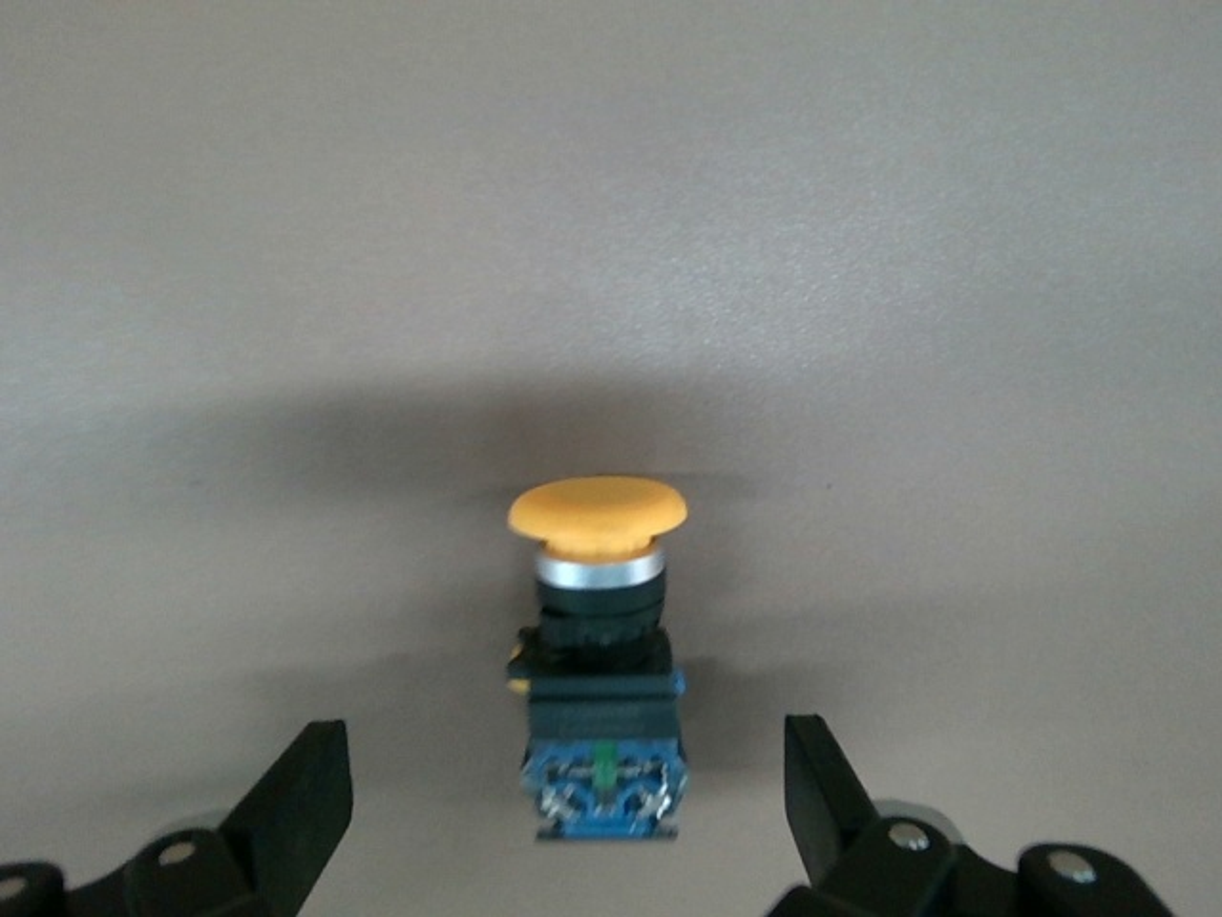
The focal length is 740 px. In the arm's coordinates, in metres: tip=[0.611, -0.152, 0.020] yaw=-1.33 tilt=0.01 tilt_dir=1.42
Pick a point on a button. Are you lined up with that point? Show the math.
Button: at (596, 631)
Where the gripper would land: (566, 729)
Error right in the picture: about 0.006 m
Error up in the picture: about 0.022 m
Picture right, in the arm's axes = (cos(yaw), sin(yaw)) = (cos(-1.33), sin(-1.33)) = (0.238, -0.971)
Picture up, in the arm's axes = (-sin(yaw), cos(yaw)) = (0.971, 0.238)
Move = error right * picture right + error up * picture up = 0.006 * (0.238, -0.971) + 0.022 * (0.971, 0.238) = (0.023, -0.001) m
Target = tip + move = (0.611, -0.152) + (0.023, -0.001) = (0.634, -0.153) m
Length of the move = sqrt(0.023^2 + (-0.001)^2) = 0.023 m
Lined up (within 0.02 m)? 0.023 >= 0.02, so no
